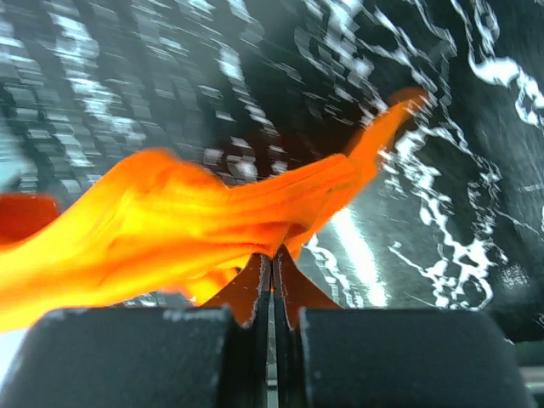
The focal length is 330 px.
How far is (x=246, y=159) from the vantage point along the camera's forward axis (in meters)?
0.37

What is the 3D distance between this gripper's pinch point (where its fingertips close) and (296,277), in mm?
49

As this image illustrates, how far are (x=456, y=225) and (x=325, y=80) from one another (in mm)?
176

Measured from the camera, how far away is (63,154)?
0.53m

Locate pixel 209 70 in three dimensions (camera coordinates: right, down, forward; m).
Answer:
(-0.071, -0.148, 0.360)

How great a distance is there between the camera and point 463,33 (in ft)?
0.82

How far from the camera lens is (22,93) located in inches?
20.83

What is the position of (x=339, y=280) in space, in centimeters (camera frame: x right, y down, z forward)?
(7.1, 8.0, 36.7)

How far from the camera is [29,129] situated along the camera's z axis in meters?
0.55

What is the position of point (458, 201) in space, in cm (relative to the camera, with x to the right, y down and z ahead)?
(15.9, -0.6, 28.7)

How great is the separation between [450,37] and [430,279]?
21.2cm

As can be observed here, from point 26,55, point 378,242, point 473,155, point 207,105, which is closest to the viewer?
point 473,155

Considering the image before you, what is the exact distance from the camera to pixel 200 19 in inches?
13.61

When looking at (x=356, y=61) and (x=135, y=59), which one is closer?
(x=356, y=61)

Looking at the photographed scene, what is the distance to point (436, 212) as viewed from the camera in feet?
0.98

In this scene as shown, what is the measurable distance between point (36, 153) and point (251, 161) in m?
0.43

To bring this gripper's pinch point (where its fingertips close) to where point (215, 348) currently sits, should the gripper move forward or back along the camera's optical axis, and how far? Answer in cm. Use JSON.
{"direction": "back", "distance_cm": 11.5}

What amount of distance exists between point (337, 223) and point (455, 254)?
11.3cm

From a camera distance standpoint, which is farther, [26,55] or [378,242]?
[26,55]

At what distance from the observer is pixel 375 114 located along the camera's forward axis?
297mm

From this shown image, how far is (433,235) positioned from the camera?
0.31 metres

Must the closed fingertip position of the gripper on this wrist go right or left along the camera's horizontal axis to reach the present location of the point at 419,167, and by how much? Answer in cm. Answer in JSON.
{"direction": "right", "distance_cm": 12.9}

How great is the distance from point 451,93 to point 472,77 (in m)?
0.02

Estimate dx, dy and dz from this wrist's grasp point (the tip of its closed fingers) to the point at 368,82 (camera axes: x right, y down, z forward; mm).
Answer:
(83, -130, 141)

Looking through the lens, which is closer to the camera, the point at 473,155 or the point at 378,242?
the point at 473,155

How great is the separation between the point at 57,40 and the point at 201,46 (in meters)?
0.25

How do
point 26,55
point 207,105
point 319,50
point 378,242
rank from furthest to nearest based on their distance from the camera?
point 26,55 > point 207,105 > point 378,242 > point 319,50
